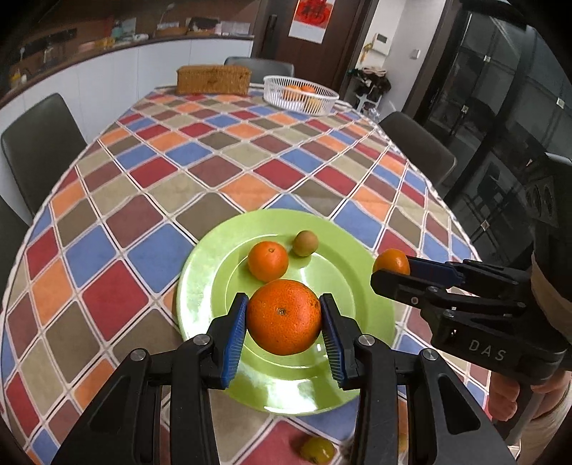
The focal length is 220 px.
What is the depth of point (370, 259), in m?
0.253
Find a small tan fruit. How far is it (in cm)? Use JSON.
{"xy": [306, 243], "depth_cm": 23.6}
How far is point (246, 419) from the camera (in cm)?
13.9
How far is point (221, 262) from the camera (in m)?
0.214
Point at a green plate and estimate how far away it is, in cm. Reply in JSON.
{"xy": [292, 385], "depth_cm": 15.6}
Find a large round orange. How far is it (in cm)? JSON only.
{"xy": [282, 312], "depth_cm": 9.8}
